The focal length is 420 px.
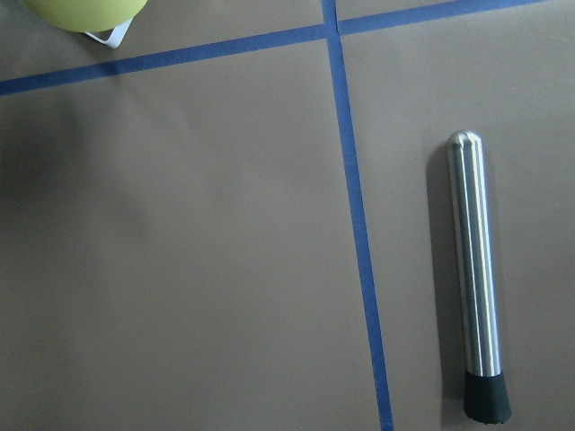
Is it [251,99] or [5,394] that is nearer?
[251,99]

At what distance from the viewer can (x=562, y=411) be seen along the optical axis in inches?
12.72

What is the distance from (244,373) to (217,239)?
10.8cm

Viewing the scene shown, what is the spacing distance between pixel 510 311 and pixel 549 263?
4.5cm

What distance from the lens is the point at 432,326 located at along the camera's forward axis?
1.041 ft

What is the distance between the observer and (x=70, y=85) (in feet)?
0.99

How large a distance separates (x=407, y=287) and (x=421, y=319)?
0.03 m

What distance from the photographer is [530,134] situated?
0.30 metres

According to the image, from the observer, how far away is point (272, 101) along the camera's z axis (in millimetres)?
299

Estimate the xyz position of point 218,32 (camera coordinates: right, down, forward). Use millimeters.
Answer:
(-49, -130, 294)

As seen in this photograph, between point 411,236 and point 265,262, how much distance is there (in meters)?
0.11

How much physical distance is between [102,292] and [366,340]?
0.21 meters

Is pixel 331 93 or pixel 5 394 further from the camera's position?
pixel 5 394

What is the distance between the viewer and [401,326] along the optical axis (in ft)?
1.04

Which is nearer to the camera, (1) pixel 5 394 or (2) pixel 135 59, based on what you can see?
(2) pixel 135 59

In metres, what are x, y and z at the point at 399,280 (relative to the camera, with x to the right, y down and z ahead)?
(0.083, 0.047, 0.313)

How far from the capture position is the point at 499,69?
29.2cm

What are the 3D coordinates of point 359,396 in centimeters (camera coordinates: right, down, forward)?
(5.6, 14.0, 32.7)

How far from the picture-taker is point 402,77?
294 millimetres

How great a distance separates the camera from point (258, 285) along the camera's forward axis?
31.7cm

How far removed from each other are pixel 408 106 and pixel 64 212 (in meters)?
0.27
